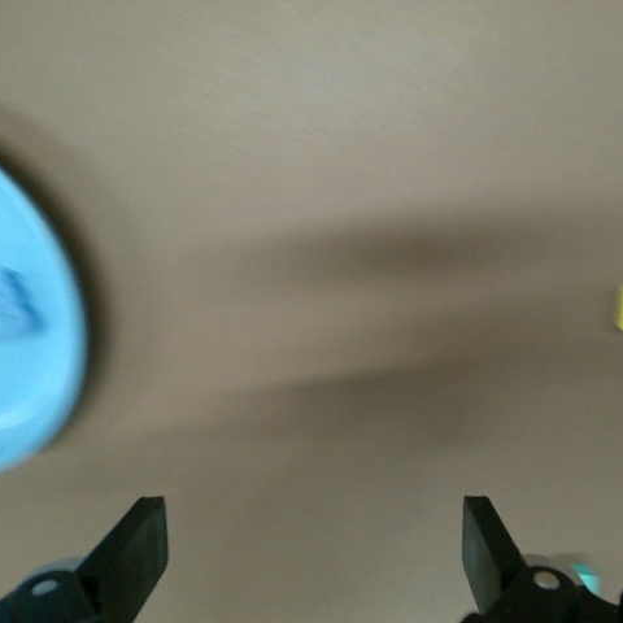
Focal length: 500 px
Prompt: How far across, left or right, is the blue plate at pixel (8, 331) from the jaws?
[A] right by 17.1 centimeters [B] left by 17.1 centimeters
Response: B

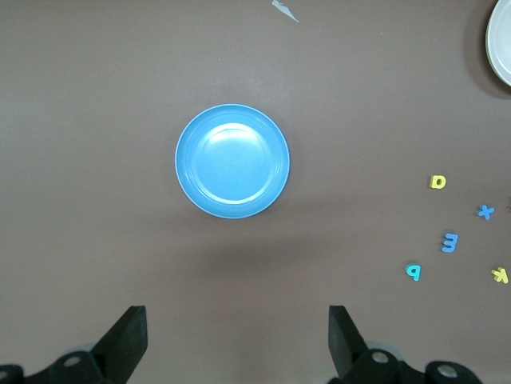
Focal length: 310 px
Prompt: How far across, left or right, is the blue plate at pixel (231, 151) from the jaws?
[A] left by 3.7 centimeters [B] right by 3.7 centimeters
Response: A

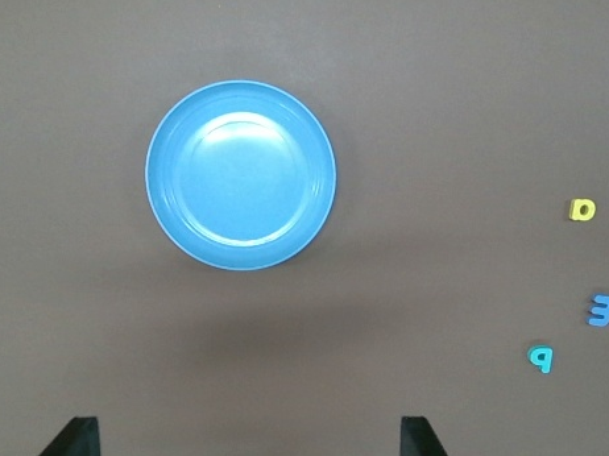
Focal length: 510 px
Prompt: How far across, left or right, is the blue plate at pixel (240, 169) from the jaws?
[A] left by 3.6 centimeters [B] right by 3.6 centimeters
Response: A

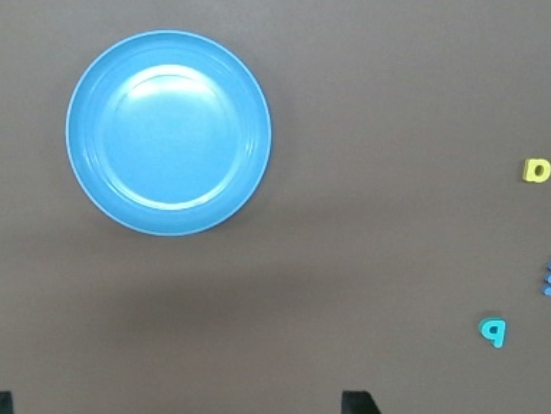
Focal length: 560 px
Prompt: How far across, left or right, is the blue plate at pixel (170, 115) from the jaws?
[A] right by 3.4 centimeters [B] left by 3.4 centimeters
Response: B

